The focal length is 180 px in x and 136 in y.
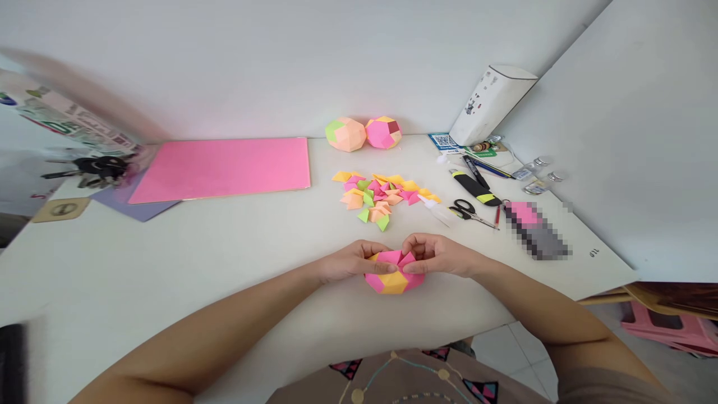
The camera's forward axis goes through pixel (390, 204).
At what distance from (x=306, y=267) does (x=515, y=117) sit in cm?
68.7

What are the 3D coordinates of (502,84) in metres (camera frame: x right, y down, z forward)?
(0.224, -0.317, 0.357)

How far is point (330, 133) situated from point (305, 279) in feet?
1.231

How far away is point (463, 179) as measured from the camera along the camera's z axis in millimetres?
442

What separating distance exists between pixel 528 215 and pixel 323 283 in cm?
43.1

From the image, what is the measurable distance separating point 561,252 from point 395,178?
0.372 meters

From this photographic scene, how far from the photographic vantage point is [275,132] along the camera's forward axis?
1.468ft

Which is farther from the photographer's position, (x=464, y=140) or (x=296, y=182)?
(x=464, y=140)

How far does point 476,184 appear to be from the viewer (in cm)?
43.3

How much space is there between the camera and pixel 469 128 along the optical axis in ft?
1.540

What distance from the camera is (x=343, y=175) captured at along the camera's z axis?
39.7 cm

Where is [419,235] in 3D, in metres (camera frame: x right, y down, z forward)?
(0.043, 0.061, 0.268)

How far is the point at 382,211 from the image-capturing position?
35.1 centimetres

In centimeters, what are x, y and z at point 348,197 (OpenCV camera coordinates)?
(-8.5, -1.8, 36.5)

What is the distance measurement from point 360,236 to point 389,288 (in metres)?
0.126

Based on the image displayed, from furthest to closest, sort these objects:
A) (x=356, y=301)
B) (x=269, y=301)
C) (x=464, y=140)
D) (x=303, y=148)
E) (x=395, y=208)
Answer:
(x=464, y=140), (x=303, y=148), (x=395, y=208), (x=356, y=301), (x=269, y=301)

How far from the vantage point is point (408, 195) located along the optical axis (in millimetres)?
382

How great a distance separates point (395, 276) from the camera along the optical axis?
239mm

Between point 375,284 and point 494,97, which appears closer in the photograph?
point 375,284

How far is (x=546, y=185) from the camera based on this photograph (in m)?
0.431

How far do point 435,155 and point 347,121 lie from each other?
24.3 cm

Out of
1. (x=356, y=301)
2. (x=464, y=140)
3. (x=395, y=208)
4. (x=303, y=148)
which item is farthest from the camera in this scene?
(x=464, y=140)

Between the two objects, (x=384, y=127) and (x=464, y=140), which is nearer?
(x=384, y=127)
